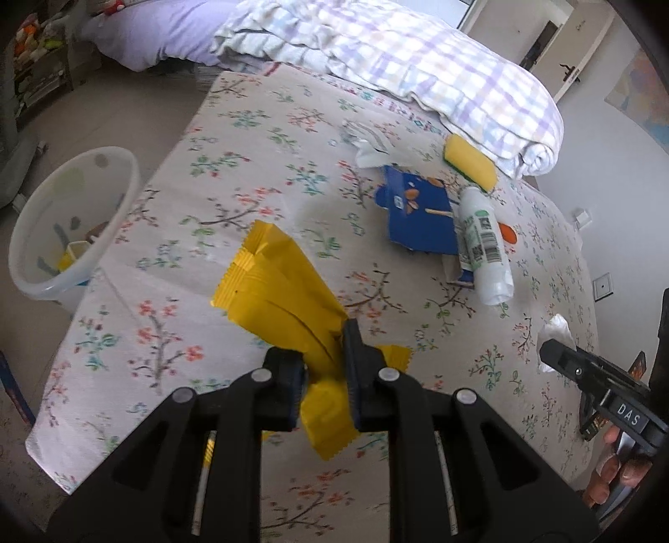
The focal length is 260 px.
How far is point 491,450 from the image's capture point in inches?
1.78

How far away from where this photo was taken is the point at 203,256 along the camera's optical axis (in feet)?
0.541

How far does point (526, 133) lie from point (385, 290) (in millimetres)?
351

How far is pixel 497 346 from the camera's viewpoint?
201 mm

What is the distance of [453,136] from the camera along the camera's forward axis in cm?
30.7

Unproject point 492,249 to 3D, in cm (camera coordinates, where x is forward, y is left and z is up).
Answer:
(17.7, -13.7, 1.1)

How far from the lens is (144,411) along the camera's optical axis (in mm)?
107

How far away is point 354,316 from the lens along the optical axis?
17.9 centimetres

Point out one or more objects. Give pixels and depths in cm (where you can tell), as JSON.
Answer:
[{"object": "white bin", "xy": [71, 222]}, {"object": "yellow wrapper", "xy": [289, 301], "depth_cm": 10.5}, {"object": "floral bedspread", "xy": [259, 180], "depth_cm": 20.9}]

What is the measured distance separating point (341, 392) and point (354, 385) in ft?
0.104

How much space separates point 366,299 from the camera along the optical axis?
0.186m

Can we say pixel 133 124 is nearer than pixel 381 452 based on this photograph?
No

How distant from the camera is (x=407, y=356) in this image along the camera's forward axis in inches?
5.24

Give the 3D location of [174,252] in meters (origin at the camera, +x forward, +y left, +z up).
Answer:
(0.160, 0.105, 0.008)

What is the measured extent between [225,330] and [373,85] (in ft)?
1.293

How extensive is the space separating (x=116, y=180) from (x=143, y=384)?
0.819ft

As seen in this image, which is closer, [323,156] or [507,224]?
[323,156]

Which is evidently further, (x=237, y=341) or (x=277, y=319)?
(x=237, y=341)
